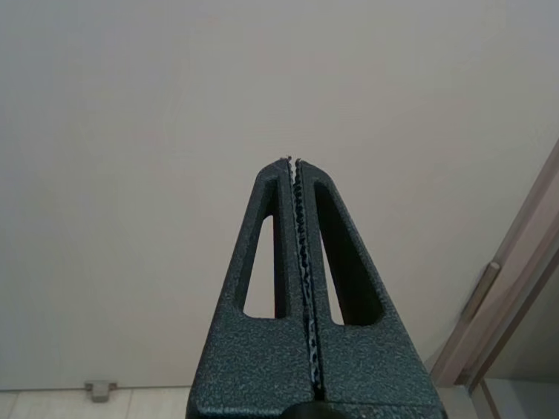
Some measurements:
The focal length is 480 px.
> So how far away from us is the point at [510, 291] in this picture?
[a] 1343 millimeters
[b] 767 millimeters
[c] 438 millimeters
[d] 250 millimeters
b
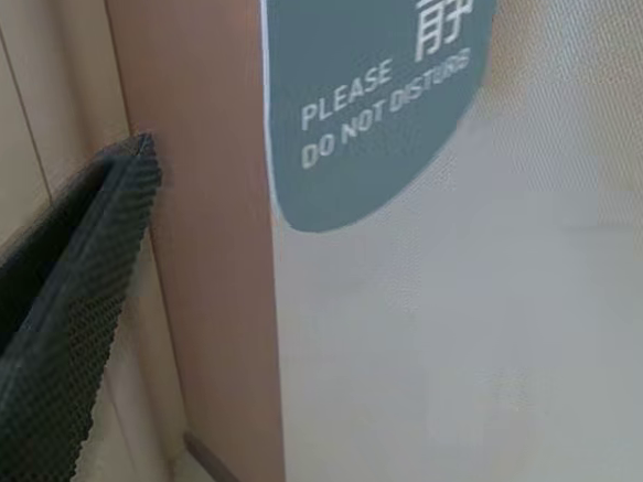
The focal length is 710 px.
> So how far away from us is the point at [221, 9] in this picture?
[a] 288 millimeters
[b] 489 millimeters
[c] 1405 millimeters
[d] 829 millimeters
b
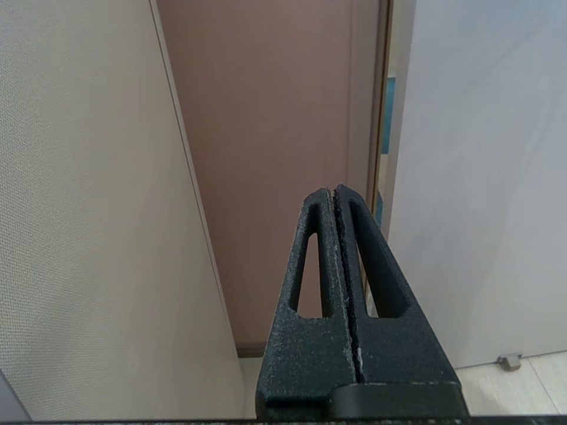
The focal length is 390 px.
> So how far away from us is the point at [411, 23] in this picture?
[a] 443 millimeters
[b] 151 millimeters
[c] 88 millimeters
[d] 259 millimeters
a
